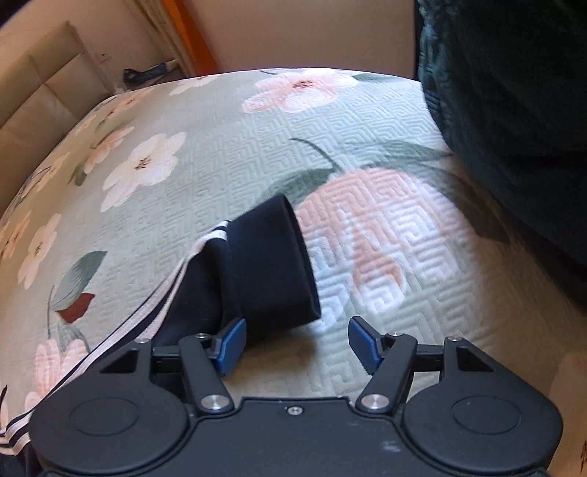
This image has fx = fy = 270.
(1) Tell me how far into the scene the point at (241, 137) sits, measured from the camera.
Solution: 14.1 inches
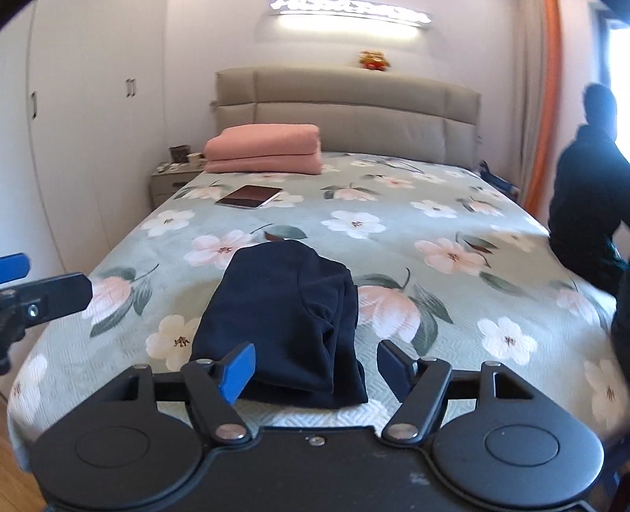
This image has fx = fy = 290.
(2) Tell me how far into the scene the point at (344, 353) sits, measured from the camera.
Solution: 15.3 inches
